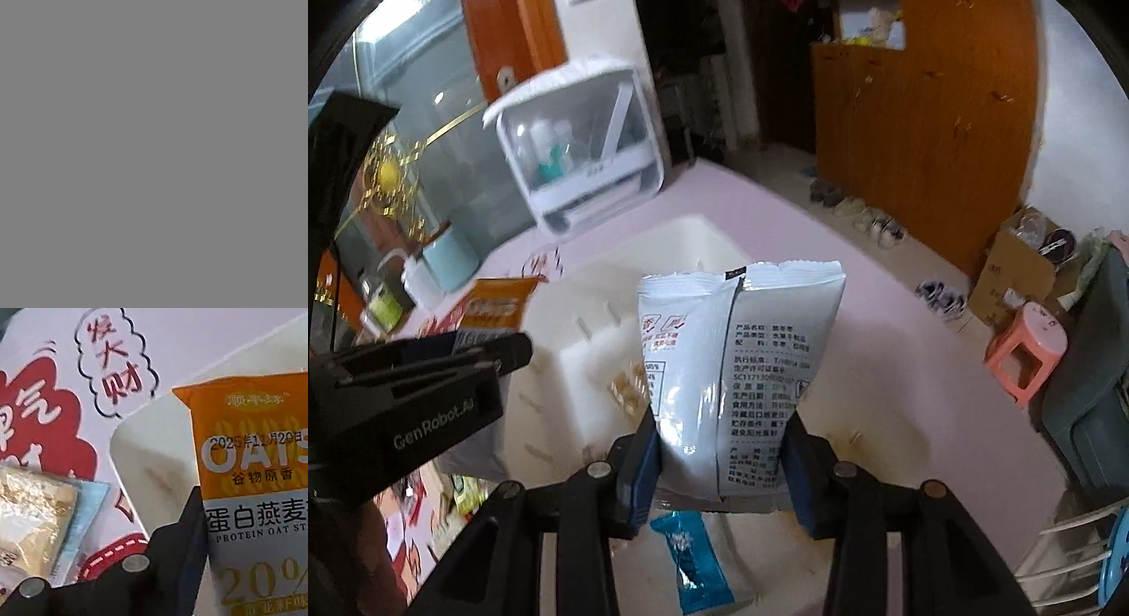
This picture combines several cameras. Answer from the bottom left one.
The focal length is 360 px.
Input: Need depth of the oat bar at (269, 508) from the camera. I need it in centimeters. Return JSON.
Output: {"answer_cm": 10.4}
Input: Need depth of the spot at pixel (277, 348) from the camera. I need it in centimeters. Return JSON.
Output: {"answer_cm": 24.5}
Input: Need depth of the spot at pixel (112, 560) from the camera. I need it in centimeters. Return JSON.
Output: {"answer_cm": 30.3}
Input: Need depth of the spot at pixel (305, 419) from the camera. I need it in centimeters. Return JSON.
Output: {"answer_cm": 10.7}
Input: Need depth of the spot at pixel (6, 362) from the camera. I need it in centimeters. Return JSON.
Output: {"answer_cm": 51.4}
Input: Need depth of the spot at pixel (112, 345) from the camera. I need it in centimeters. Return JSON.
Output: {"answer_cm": 43.4}
